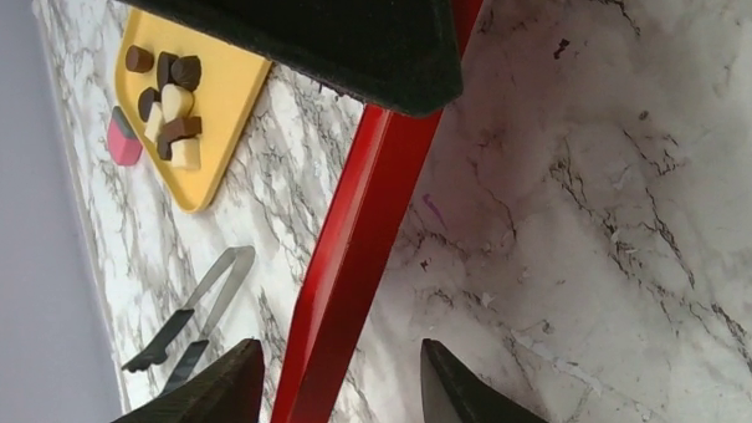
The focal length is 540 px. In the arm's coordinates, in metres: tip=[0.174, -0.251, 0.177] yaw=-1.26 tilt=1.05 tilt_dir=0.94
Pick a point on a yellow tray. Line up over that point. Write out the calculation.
Yellow tray: at (235, 70)
Spot straight below the gripper: (340, 353)
Gap right in the picture ≈ -0.285 m
Gap up in the picture ≈ 0.165 m
Picture right, in the arm's axes = (cos(yaw), sin(yaw)) = (cos(-1.26), sin(-1.26)) = (0.306, -0.952)
Picture up, in the arm's axes = (-sin(yaw), cos(yaw)) = (0.952, 0.306)
Move = gap right * picture right + gap up * picture up = -0.285 * (0.306, -0.952) + 0.165 * (0.952, 0.306) = (0.070, 0.322) m
Target = tip + move = (0.174, -0.251) + (0.070, 0.322) = (0.244, 0.071) m
Distance to move = sqrt(0.070^2 + 0.322^2) = 0.330 m
Lined up before the move (within 0.02 m)? 0.330 >= 0.02, so no
